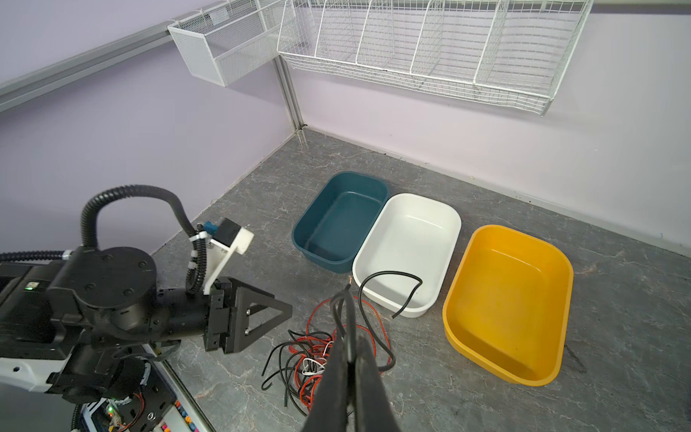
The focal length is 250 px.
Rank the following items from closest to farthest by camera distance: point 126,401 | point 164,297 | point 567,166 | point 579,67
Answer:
point 164,297 < point 579,67 < point 126,401 < point 567,166

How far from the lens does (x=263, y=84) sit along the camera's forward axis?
83.3 centimetres

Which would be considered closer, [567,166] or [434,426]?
[434,426]

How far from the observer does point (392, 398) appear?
41.9 centimetres

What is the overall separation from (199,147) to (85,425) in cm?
60.1

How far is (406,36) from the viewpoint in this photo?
1.834ft

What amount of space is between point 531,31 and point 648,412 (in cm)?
57.6

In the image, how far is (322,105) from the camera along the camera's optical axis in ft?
2.855

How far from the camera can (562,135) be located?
512mm

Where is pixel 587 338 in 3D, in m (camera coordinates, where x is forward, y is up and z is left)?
(0.425, -0.191, -0.403)

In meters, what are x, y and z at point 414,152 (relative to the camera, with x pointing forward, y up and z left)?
(0.761, 0.181, -0.208)

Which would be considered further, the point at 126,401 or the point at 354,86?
the point at 354,86

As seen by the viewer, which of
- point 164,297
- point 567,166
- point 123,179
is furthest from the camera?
point 123,179

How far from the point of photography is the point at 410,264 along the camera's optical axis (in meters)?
0.550

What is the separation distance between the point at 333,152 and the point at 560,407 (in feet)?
2.434

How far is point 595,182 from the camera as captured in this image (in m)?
0.527

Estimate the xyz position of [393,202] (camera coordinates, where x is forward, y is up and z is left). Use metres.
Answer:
(0.591, 0.031, -0.111)

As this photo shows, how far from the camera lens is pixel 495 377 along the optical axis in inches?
16.29

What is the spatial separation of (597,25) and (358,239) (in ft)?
1.777

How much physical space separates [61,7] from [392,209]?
725 millimetres

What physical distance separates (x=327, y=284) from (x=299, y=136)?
22.40 inches

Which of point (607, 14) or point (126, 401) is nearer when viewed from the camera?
point (607, 14)

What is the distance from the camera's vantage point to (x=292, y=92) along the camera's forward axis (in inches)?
35.71
